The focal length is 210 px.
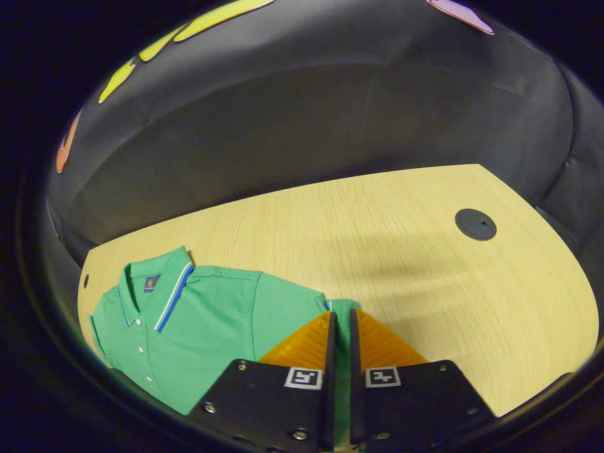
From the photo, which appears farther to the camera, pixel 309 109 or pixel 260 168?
pixel 260 168

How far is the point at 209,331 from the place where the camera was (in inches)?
6.42

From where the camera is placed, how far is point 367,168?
11.56 inches

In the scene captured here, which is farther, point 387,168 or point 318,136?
point 387,168

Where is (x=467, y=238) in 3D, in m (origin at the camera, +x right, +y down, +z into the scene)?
(0.176, 0.014, 0.164)

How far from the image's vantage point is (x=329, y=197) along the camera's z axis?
26.5 centimetres

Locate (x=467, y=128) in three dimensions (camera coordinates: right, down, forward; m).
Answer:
(0.263, -0.195, 0.215)

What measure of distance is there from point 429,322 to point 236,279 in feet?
0.622

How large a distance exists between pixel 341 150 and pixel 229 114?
0.165m

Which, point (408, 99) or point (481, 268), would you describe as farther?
point (408, 99)

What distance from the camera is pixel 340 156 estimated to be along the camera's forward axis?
0.901ft

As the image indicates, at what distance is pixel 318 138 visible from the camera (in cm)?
25.0

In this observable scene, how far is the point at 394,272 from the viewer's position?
0.163 meters

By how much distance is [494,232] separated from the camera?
0.512ft

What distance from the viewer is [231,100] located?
193mm

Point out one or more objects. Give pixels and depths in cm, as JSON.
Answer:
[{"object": "green shirt", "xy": [202, 321], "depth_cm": 17.3}, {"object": "table", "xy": [416, 264], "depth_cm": 16.2}, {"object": "round dark plug", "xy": [476, 224], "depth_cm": 17.2}]

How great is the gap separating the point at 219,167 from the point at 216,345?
0.839ft

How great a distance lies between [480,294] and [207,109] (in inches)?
14.98
